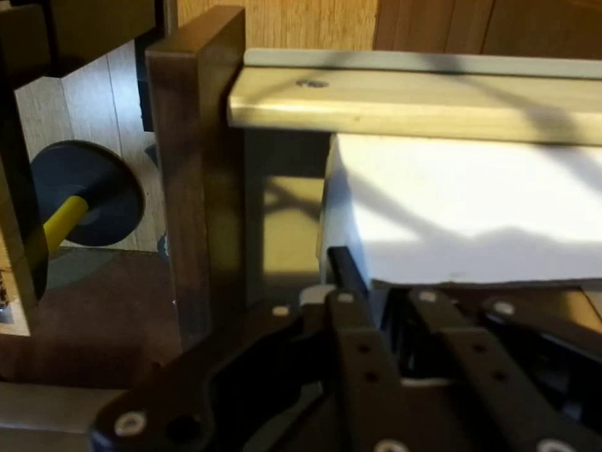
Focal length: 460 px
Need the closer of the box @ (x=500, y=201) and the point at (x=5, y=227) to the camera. box @ (x=500, y=201)
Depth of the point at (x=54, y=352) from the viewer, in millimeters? 1807
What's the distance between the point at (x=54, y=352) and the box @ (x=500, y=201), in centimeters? 202.3
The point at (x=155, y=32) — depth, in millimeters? 1119
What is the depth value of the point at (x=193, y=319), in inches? 7.6
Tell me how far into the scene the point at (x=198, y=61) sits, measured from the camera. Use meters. 0.144
